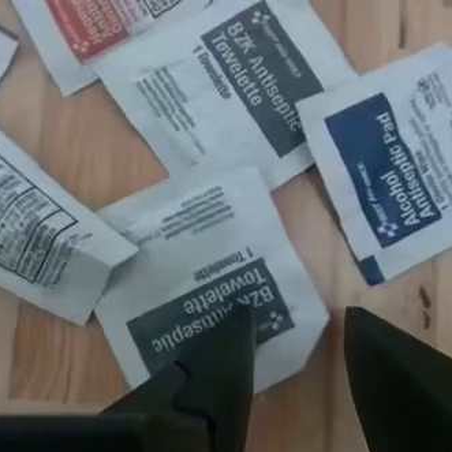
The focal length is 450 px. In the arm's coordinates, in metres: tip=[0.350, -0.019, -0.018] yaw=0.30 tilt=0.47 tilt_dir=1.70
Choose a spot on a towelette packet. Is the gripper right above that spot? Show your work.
Towelette packet: pixel (206, 295)
Where the gripper would land: (300, 322)
Offset right in the image ≈ -0.023 m
Offset up in the image ≈ 0.007 m
Image right, in the arm's axes = (cos(yaw), sin(yaw)) = (cos(0.30), sin(0.30)) = (0.955, 0.296)
Image up, in the arm's axes = (-sin(yaw), cos(yaw)) = (-0.296, 0.955)
Move = offset right × image right + offset up × image up = -0.023 × (0.955, 0.296) + 0.007 × (-0.296, 0.955) = (-0.024, 0.000) m
Target = tip + move = (0.350, -0.019) + (-0.024, 0.000) = (0.326, -0.019) m
Distance to move = √((-0.024)² + 0.000²) = 0.024 m
Lined up (within 0.02 m)? 0.024 ≥ 0.02, so no
